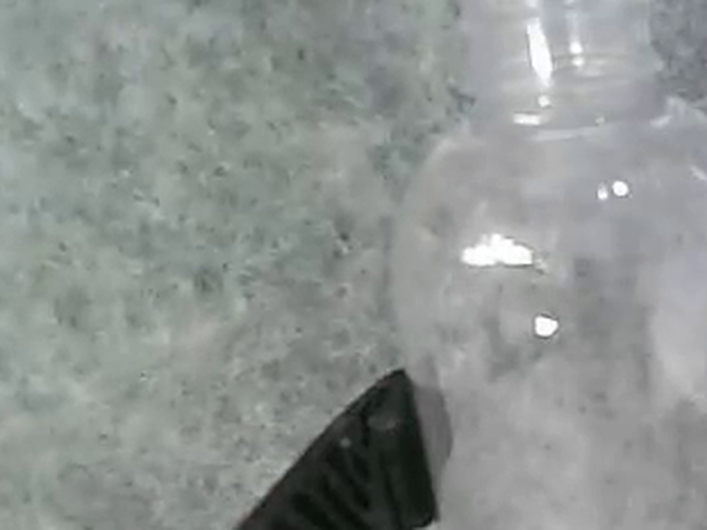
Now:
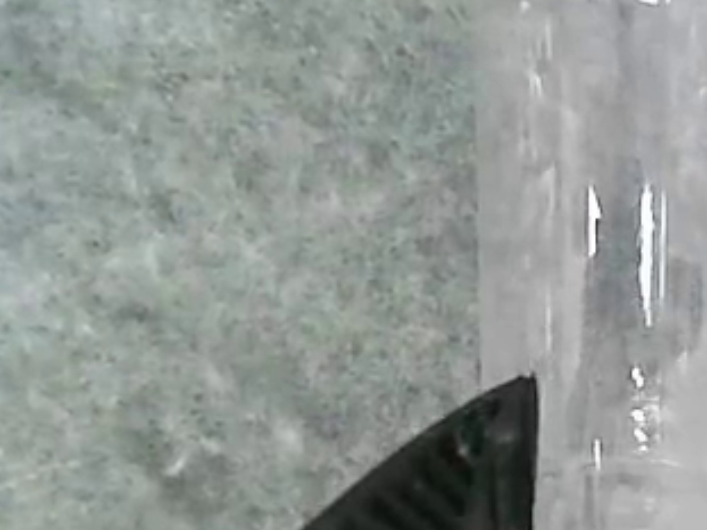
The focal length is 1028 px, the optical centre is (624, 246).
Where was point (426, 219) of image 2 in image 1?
[265, 346]
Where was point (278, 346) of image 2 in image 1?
[123, 487]
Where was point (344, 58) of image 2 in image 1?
[158, 181]
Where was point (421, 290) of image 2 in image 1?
[273, 417]
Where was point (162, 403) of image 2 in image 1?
out of view
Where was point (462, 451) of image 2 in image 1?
on the gripper
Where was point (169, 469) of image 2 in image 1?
out of view
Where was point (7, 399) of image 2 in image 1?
out of view
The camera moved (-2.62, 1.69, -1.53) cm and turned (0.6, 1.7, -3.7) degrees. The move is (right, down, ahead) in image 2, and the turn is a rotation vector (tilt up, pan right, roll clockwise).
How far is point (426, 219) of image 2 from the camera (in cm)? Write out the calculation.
In image 1: (265, 346)
Lens distortion: small
Without the rotation = (265, 346) rotated by (-0.6, -1.7, 3.7) degrees = (224, 333)
Disparity in x = 224 - 426 = -202 px
Pixels from centre = 224 - 624 = -400 px
Depth = (focal length · move right - pixels from centre · move ahead) / disparity = (1028 · (-2.62) - (-400) · (-1.53)) / (-202) = (-2693.36 - 612) / (-202) = -3305.36 / (-202) = 16.4 cm
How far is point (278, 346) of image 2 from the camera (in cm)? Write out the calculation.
In image 1: (123, 487)
Lens distortion: small
Without the rotation = (123, 487) rotated by (-0.6, -1.7, 3.7) degrees = (68, 468)
Disparity in x = 68 - 278 = -210 px
Pixels from centre = 68 - 624 = -556 px
Depth = (focal length · move right - pixels from centre · move ahead) / disparity = (1028 · (-2.62) - (-556) · (-1.53)) / (-210) = (-2693.36 - 850.68) / (-210) = -3544.04 / (-210) = 16.9 cm
